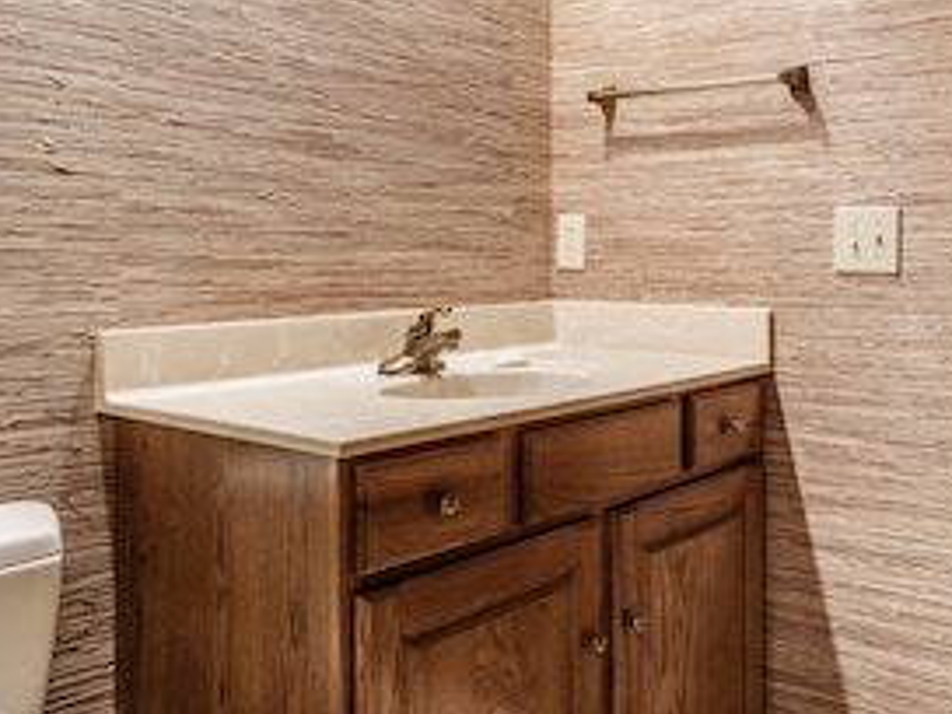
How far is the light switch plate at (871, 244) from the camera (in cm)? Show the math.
Endpoints: (866, 204), (866, 276)
True size ≈ 13.2 cm
Size in pixels = 276 - 204 = 72 px
Focal length ≈ 1030 px
Distance from the camera = focal length × true size / size in pixels = 1030 × 13.2 / 72 = 188.8 cm
